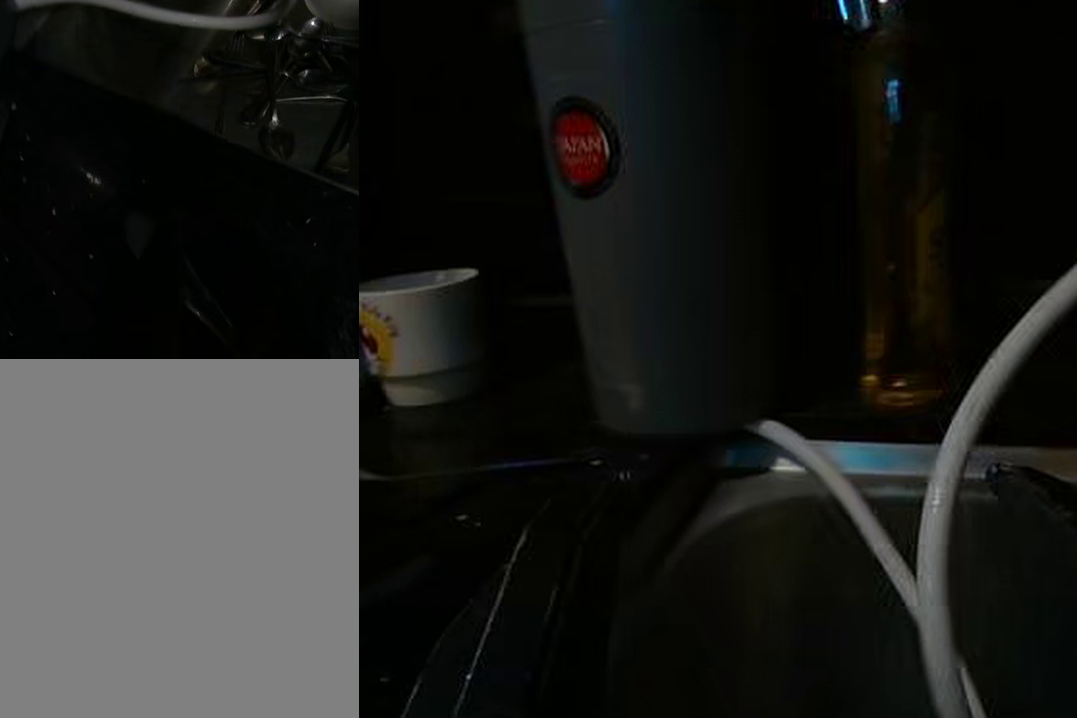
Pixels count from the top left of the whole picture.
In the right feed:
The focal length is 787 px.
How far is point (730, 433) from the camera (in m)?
0.445
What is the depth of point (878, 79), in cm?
40.0
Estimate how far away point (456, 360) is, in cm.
52.7
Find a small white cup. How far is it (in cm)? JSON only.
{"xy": [415, 333], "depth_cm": 51.2}
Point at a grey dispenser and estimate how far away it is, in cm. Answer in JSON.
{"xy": [657, 217], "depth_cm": 39.3}
